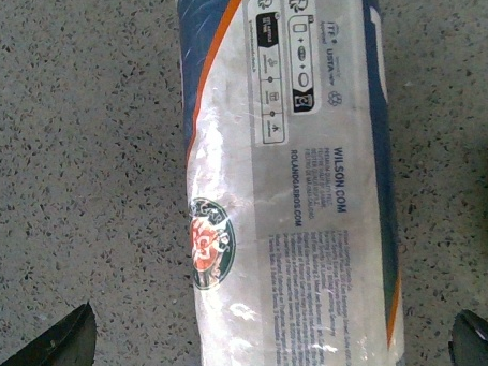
Work out how the tool tip must move in its own frame to touch the tennis can @ (293, 230). Use centimeters. Just the number. Count right and down and forward as positive. Answer: (1.1, -0.4, 3.4)
